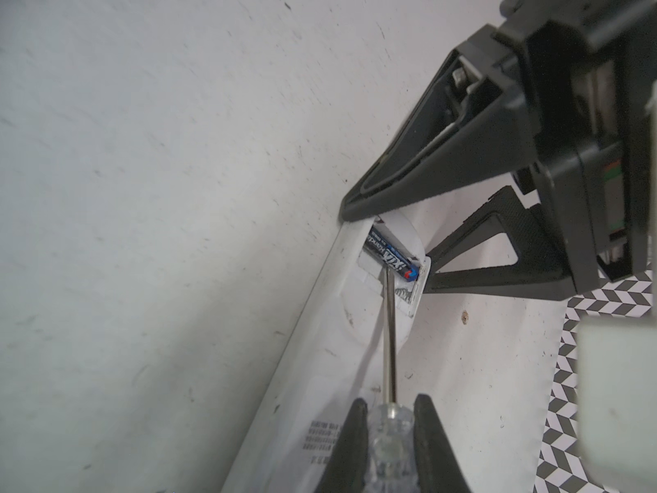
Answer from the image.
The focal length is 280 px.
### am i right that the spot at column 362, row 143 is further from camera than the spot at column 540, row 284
yes

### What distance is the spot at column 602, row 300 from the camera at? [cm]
approximately 44.0 cm

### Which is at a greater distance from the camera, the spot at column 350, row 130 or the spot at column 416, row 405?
the spot at column 350, row 130

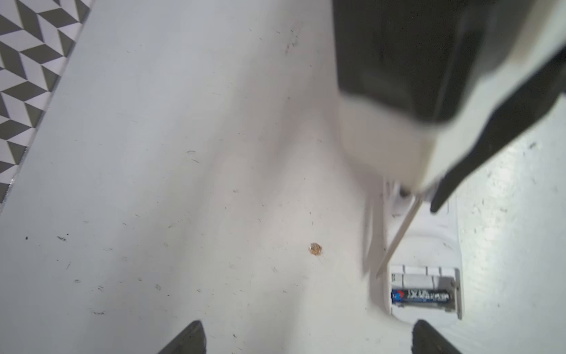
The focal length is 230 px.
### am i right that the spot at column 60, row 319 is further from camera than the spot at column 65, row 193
no

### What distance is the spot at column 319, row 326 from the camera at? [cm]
approximately 18.3 cm

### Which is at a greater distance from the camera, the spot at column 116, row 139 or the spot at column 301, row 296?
the spot at column 116, row 139

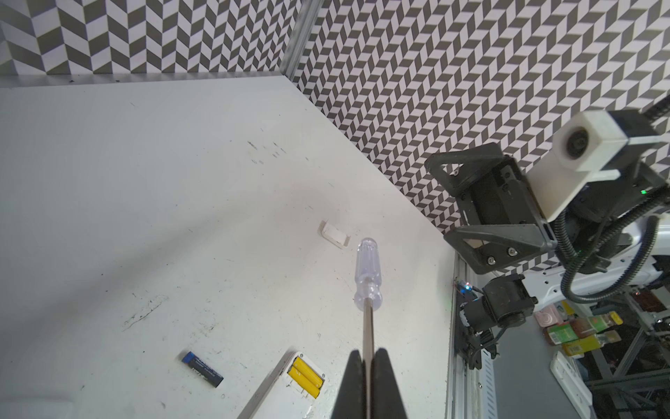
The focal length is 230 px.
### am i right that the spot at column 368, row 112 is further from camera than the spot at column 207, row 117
yes

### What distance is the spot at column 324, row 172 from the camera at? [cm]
approximately 54.4 cm

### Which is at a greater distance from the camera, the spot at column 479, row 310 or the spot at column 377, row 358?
the spot at column 479, row 310

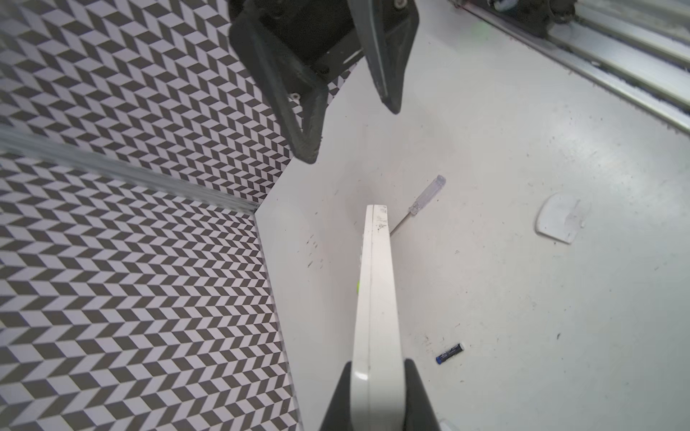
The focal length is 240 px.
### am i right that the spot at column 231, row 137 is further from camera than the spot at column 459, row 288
yes

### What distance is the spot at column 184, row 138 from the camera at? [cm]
approximately 61.4 cm

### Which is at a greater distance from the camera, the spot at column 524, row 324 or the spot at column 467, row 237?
the spot at column 467, row 237

